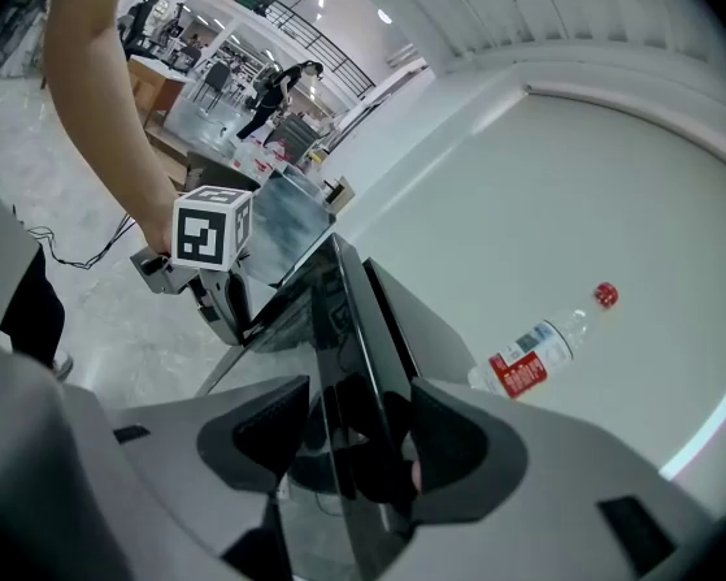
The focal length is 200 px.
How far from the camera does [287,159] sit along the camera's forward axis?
203.1 cm

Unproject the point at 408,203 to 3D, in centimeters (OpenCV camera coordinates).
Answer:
(30.1, -57.0, 120.2)

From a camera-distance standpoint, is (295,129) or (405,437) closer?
(405,437)

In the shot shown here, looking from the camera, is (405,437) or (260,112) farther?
(260,112)

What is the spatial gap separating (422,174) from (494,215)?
0.655 metres

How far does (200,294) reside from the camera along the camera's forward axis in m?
0.193

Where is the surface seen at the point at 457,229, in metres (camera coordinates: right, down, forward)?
(0.459, -0.292, 0.870)

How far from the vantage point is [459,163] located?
3.359 feet

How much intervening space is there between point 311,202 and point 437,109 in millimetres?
1187

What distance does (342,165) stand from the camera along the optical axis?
196.4cm

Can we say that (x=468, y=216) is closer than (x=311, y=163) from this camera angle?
Yes

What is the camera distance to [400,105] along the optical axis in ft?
5.625

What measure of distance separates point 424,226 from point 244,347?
40.80 inches

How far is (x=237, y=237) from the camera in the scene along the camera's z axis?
0.182m

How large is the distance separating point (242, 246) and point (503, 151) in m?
1.329

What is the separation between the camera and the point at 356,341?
116 millimetres

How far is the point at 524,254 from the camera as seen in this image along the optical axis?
61.3cm
